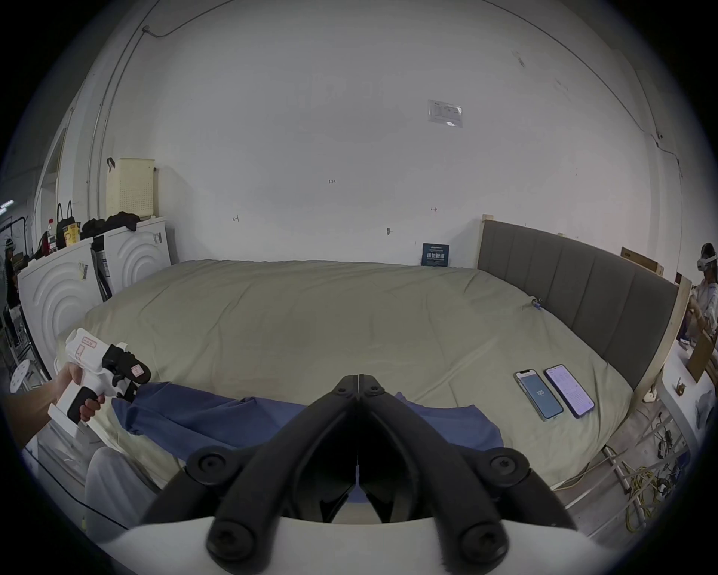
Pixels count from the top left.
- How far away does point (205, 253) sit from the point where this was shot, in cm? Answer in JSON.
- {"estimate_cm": 128.2}
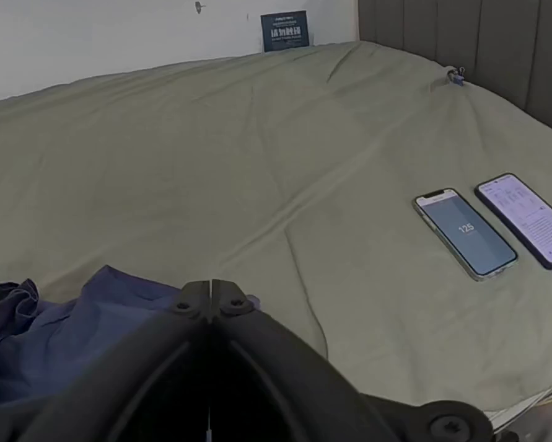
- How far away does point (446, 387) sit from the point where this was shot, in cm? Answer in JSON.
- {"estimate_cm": 26.5}
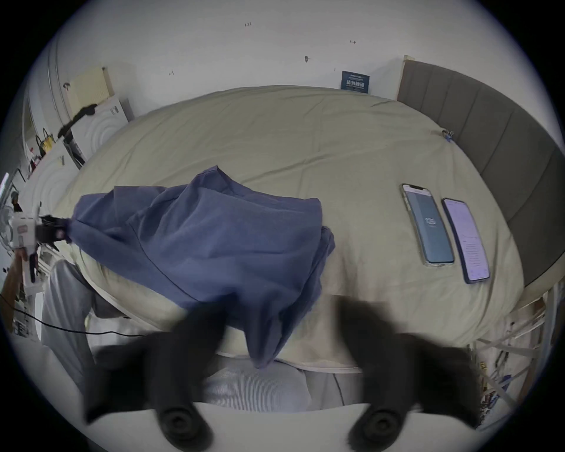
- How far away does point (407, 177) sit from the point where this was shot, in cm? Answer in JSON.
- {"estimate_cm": 24.6}
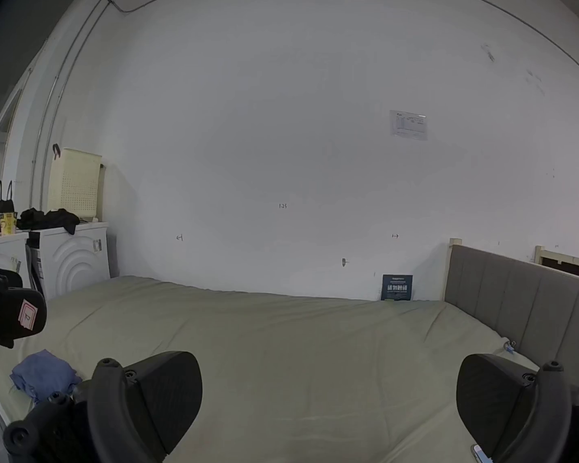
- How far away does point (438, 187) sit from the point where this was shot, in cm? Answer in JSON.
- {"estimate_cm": 108.7}
